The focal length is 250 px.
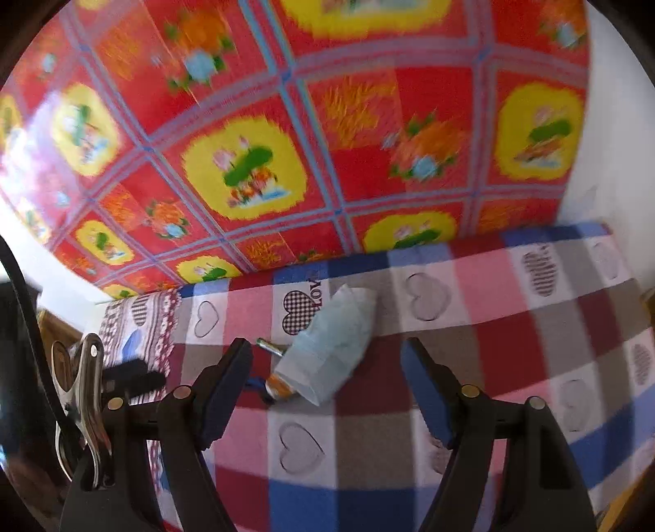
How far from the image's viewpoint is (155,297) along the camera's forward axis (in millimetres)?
400

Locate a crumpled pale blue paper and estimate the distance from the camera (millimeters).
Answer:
[331, 348], 235 millimeters

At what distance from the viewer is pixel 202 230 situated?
0.935ft

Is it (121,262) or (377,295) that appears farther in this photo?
(121,262)

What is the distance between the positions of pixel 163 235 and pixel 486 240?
41.9 cm

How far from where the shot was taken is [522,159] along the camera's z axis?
0.174 meters

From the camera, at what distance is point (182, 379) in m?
0.297

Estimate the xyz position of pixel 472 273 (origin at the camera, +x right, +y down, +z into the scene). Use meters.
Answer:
(0.166, -0.003, 0.252)

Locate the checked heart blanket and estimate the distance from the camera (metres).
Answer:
(491, 360), 0.199 metres

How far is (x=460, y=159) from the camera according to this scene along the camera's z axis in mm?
192

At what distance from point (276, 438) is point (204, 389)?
19.8 cm

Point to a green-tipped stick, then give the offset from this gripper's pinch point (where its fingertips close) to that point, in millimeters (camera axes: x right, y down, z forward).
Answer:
(269, 348), offset (-65, 47, 149)

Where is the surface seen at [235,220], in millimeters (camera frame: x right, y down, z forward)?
(-104, -63, 273)

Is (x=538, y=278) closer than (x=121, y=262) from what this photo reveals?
Yes

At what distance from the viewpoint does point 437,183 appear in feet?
0.723

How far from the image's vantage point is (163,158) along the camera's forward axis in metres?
0.193

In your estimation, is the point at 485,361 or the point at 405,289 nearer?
the point at 485,361

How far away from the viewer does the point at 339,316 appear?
25.1 centimetres

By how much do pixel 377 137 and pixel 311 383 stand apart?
8.86 inches

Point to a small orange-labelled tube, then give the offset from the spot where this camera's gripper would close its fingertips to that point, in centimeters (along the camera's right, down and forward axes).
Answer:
(281, 388), offset (-4.8, 8.1, 11.3)

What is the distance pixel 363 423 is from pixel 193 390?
0.187 meters
